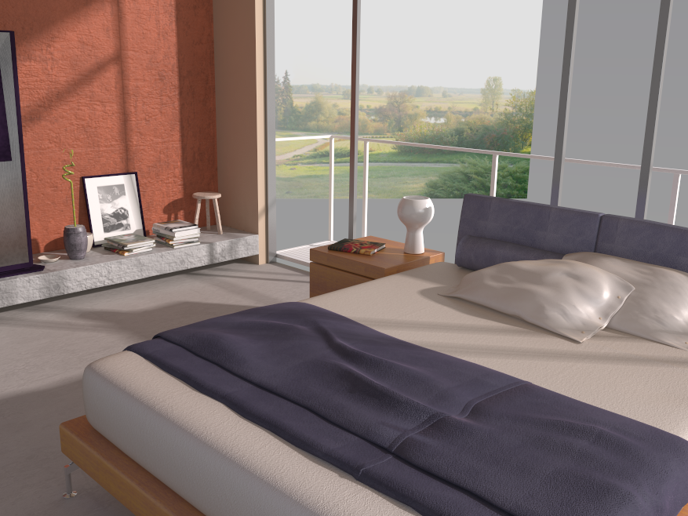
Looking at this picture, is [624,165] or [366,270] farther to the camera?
[624,165]

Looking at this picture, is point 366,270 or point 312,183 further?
point 312,183

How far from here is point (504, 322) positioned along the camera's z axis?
3057 mm

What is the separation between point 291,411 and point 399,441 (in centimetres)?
39

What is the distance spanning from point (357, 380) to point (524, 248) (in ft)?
5.47

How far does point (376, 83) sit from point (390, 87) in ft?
1.57

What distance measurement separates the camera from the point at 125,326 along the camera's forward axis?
4.56 m

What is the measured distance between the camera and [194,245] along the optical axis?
562 centimetres

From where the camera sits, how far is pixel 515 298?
3108 millimetres

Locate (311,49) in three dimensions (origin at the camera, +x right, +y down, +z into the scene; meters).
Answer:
(-1.01, -6.57, 21.92)

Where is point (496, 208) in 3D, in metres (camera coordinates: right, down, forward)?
(0.86, -0.28, 3.90)

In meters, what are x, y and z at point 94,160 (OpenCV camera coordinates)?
(-1.95, -0.76, 5.46)

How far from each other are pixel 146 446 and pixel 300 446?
58 centimetres

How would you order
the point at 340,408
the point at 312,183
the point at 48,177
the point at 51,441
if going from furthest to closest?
the point at 312,183, the point at 48,177, the point at 51,441, the point at 340,408

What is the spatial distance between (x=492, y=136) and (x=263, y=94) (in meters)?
18.5

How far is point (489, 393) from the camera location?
7.58ft

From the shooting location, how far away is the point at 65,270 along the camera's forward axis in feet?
15.9

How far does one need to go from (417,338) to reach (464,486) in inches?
43.5

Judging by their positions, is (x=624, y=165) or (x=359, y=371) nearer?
(x=359, y=371)

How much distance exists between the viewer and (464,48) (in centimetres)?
2236

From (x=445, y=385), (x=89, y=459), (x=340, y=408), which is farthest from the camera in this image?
(x=89, y=459)

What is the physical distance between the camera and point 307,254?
20.2ft

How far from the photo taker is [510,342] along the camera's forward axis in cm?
283
